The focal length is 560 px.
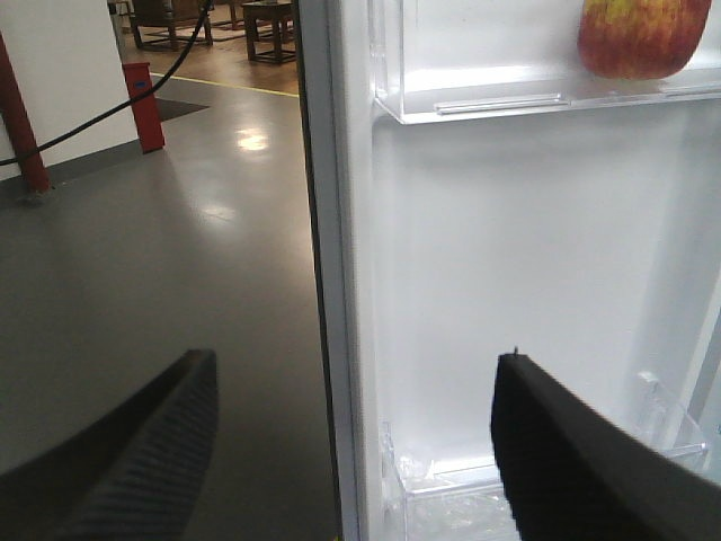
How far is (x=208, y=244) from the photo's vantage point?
2.549 m

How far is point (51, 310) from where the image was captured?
7.050 ft

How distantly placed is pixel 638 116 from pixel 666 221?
10.2 cm

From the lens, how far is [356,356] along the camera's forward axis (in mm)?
462

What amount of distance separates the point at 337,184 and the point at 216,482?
120.7cm

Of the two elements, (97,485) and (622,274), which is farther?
(622,274)

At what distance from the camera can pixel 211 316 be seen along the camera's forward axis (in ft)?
6.678

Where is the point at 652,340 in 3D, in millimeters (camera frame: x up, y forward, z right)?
(-82, 531, 272)

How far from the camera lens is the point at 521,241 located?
0.466 meters

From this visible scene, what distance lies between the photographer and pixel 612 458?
0.080 meters

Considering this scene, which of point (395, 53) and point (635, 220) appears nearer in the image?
point (395, 53)

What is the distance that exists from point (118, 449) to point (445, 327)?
0.432m

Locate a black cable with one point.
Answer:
(103, 116)

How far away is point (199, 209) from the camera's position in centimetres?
289.8

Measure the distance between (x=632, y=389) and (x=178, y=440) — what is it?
55.8cm

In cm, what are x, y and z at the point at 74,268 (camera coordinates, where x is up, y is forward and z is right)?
(-6.5, 243.3, -123.8)

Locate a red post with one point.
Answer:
(143,108)

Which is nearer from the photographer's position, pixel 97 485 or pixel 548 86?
pixel 97 485

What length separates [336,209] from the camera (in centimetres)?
41.8

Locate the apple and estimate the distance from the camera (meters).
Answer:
[642, 34], 0.321 meters
